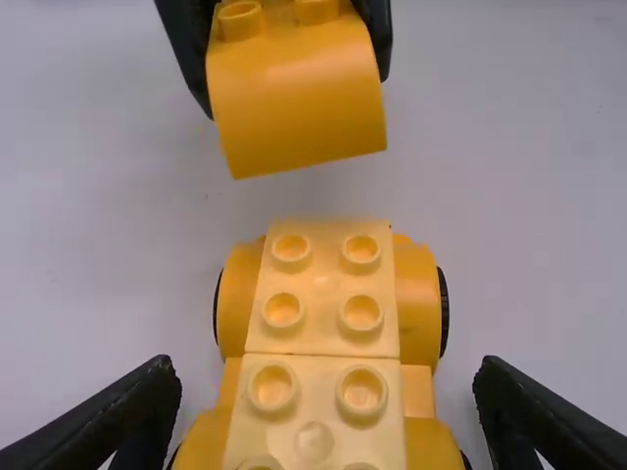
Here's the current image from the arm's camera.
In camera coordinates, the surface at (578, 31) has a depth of 24.7 cm.
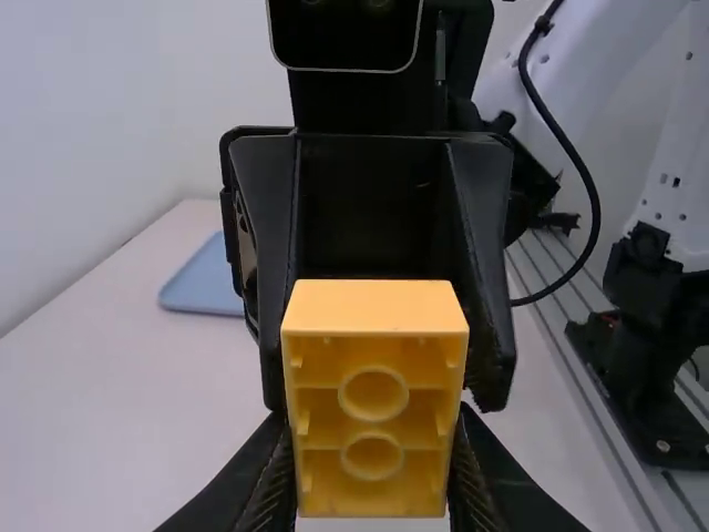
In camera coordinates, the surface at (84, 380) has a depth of 45.4 cm.
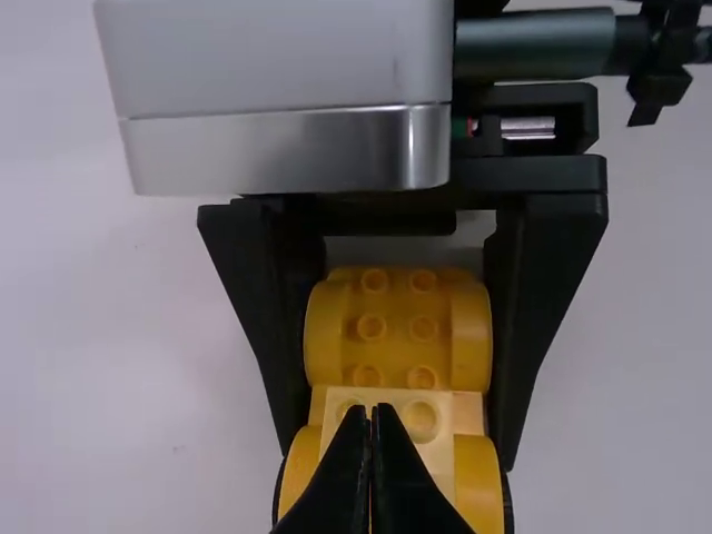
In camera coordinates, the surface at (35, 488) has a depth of 14.7 cm.
